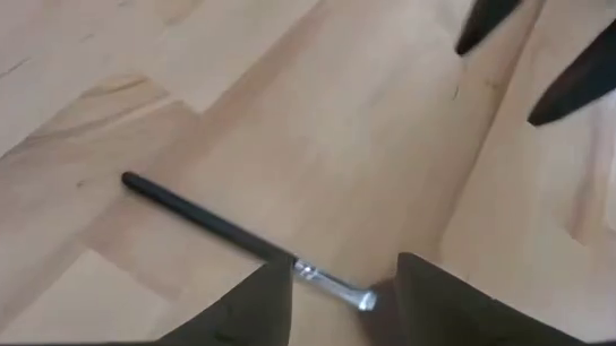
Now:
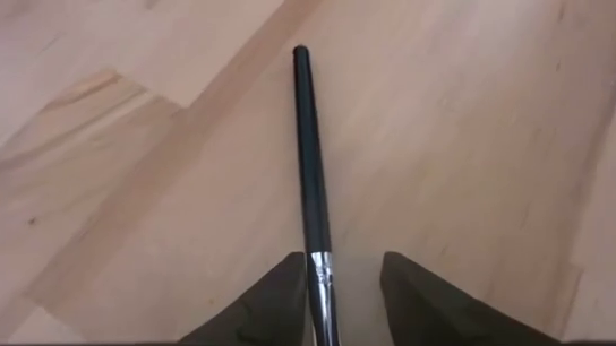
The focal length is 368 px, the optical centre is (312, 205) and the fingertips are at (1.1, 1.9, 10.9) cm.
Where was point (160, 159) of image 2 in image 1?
[181, 150]
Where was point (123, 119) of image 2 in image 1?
[151, 114]
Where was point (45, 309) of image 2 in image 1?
[95, 251]
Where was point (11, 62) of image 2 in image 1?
[51, 50]
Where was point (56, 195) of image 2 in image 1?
[98, 165]
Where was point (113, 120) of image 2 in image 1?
[143, 114]
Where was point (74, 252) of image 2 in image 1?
[115, 211]
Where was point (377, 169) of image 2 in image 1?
[331, 177]
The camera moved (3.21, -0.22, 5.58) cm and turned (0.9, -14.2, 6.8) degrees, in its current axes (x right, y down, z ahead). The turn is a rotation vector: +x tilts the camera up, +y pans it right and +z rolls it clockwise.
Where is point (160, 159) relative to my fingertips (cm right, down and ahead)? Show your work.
In image 1: (181, 150)
Lens distortion: small
Corrected for the turn = (181, 150) rotated by (-0.9, 14.2, -6.8) degrees = (272, 169)
Shift in x = 272 - 160 = 112 px
Pixels from centre = 272 - 312 = -40 px
Depth = (focal length * move right - pixels from centre * move ahead) / shift = (368 * 3.21 - (-40) * 5.58) / 112 = (1181.28 - (-223.2)) / 112 = 1404.48 / 112 = 12.5 cm
Right of the camera = (x - centre x) * depth / focal length = (160 - 312) * 12.5 / 368 = -5.2 cm
Down from the camera = (y - centre y) * depth / focal length = (159 - 205) * 12.5 / 368 = -1.6 cm
From the fingertips = (right, down, depth) - fingertips = (-5.2, -1.6, 12.5) - (1.1, 1.9, 10.9) = (-6.3, -3.5, 1.6) cm
Between the fingers? no
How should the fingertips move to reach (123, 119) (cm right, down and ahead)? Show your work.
In image 1: (151, 114)
Lens distortion: small
Corrected for the turn = (151, 114) rotated by (-0.9, 14.2, -6.8) degrees = (243, 140)
Shift in x = 243 - 123 = 120 px
Pixels from centre = 243 - 312 = -69 px
Depth = (focal length * move right - pixels from centre * move ahead) / shift = (368 * 3.21 - (-69) * 5.58) / 120 = (1181.28 - (-385.02)) / 120 = 1566.3 / 120 = 13.1 cm
Right of the camera = (x - centre x) * depth / focal length = (123 - 312) * 13.1 / 368 = -6.7 cm
Down from the camera = (y - centre y) * depth / focal length = (119 - 205) * 13.1 / 368 = -3.1 cm
From the fingertips = (right, down, depth) - fingertips = (-6.7, -3.1, 13.1) - (1.1, 1.9, 10.9) = (-7.8, -5.0, 2.2) cm
Between the fingers? no
